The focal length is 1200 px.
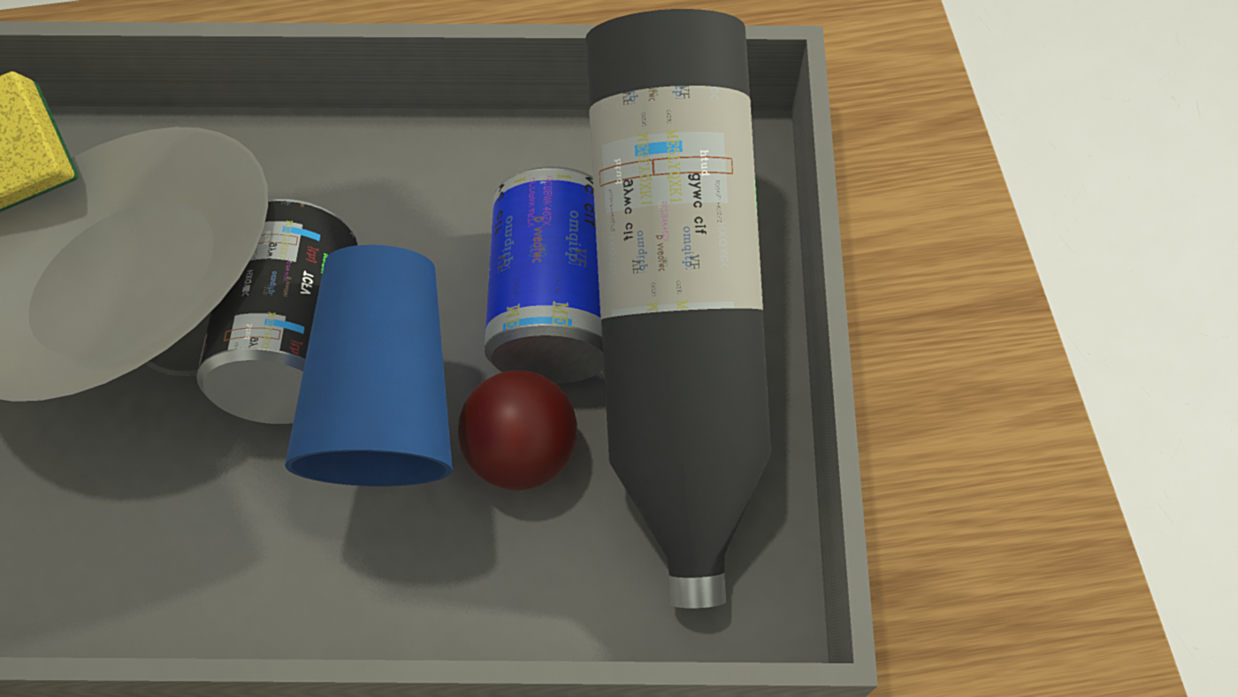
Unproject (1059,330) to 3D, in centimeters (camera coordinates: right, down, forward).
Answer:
(56.4, -2.3, 153.8)

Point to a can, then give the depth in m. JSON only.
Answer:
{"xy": [545, 277], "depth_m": 0.668}

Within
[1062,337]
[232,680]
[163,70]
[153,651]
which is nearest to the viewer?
[232,680]

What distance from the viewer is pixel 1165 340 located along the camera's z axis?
5.024ft

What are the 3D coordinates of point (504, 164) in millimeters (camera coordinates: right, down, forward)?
(-75, -120, 788)

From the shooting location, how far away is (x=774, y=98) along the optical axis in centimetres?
79.5

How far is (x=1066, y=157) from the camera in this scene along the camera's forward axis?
5.418 ft

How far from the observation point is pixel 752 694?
0.60 m

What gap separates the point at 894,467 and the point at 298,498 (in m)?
0.34

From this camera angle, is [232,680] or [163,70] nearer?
[232,680]

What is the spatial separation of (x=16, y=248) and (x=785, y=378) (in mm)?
465

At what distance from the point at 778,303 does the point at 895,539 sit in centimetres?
16.0

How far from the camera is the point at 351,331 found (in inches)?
23.47

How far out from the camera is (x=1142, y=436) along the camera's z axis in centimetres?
147.6

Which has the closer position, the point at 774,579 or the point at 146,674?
the point at 146,674

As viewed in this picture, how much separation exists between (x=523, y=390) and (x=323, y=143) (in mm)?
259

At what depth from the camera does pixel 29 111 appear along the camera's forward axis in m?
0.69

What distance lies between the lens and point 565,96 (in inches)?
31.30
